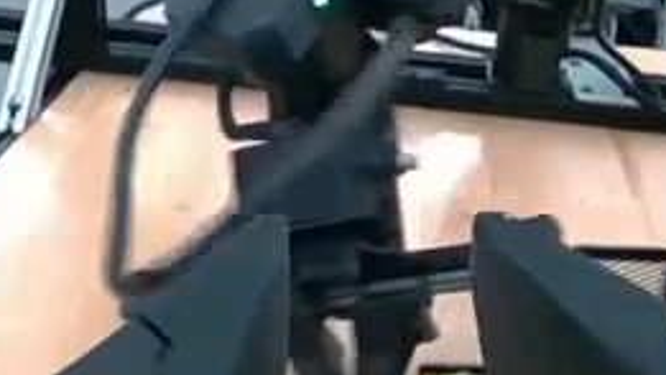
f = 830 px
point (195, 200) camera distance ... 512 mm
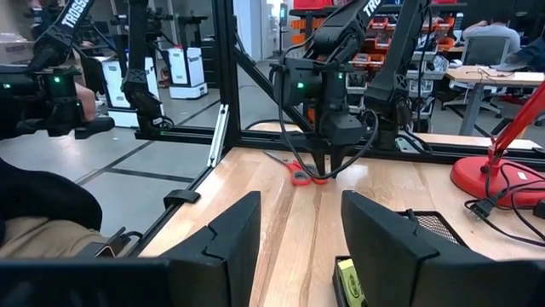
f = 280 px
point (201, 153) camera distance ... 2515 mm
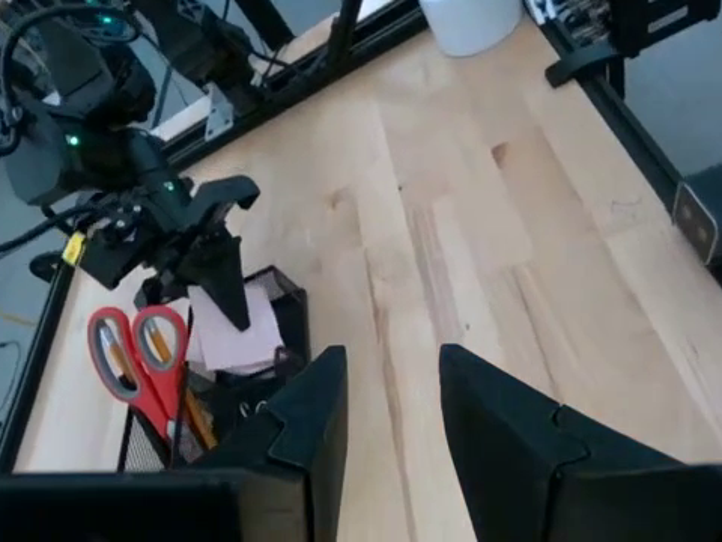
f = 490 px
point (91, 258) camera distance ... 366 mm
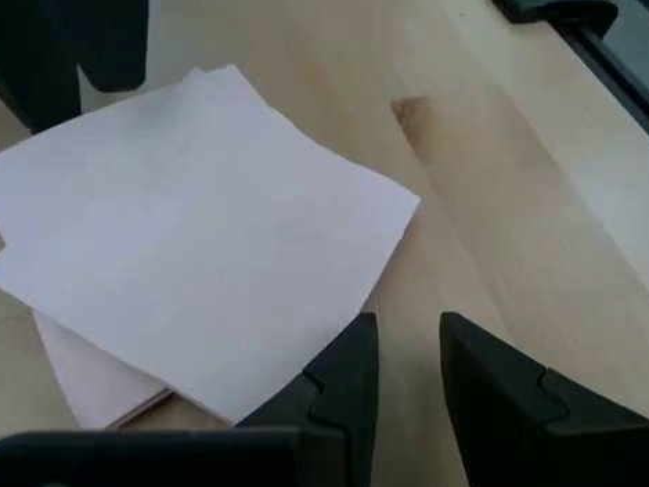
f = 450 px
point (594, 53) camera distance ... 168 mm
